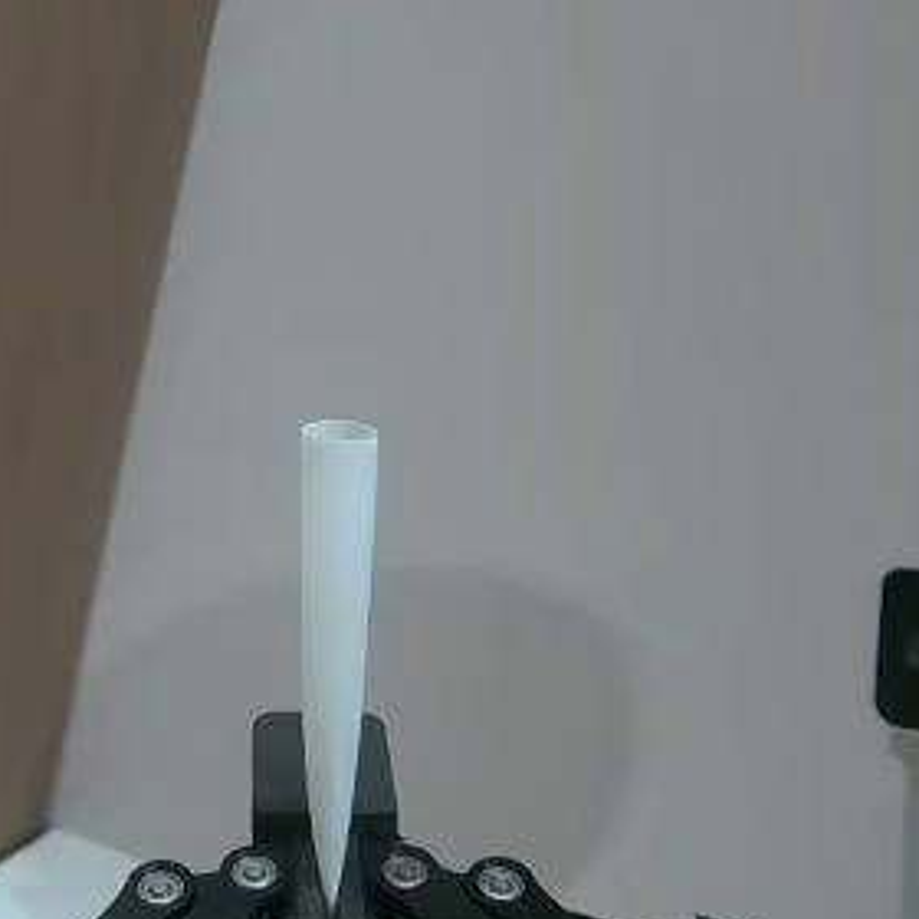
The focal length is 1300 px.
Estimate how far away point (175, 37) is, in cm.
72.2
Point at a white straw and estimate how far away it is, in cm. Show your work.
Position in the image: (333, 448)
Edge pixels: (339, 421), (339, 881)
Apparent size = 881 − 421 = 460 px
True size ≈ 5.6 cm
Depth = focal length × true size / apparent size = 1300 × 5.6 / 460 = 15.8 cm
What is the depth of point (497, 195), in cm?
71.8
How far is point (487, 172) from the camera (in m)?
0.719
